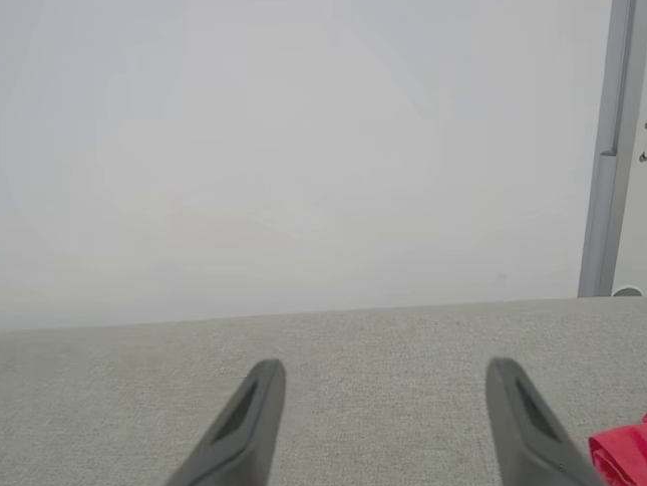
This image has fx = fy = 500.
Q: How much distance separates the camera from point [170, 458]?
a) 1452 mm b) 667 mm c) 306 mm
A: c)
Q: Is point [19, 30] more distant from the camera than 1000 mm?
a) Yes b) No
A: b)
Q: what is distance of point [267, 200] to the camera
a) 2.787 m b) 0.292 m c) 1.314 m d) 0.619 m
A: d)
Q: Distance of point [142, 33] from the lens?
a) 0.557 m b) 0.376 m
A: a)
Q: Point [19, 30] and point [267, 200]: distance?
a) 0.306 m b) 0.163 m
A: a)
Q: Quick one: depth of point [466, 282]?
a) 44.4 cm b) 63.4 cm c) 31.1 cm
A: b)
